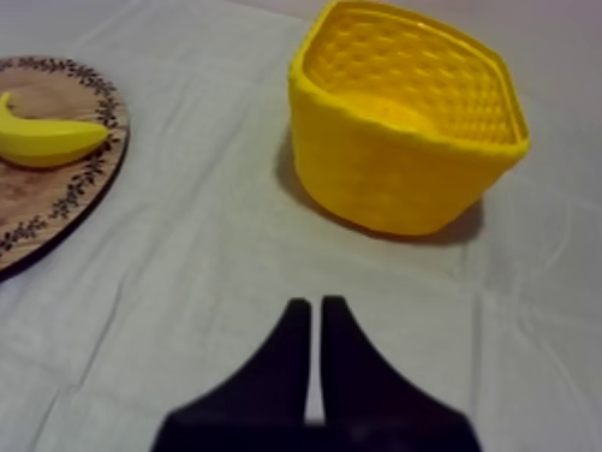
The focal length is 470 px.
**What is the direct line distance between pixel (x=82, y=236) and pixel (x=481, y=81)? [millimetres] No need to be exact. Reply in plain English.**
Pixel (x=481, y=81) lies at a distance from pixel (x=82, y=236) of about 377 millimeters.

**Given 650 millimeters, is pixel (x=325, y=272) nearer the camera than that?**
Yes

**Tell me how far into the scene pixel (x=230, y=78) sits, measured from the camera. [millimetres] No need to be exact. Reply in plain English.**
The estimated depth of pixel (x=230, y=78) from the camera is 465 millimeters.

